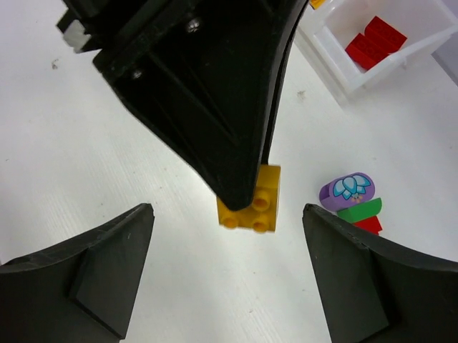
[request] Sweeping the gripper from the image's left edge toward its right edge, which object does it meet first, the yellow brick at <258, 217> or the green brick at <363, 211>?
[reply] The yellow brick.
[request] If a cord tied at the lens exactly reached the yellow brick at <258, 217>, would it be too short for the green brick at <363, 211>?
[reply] Yes.
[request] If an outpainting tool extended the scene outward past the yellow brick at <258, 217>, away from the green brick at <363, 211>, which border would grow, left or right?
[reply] Left.
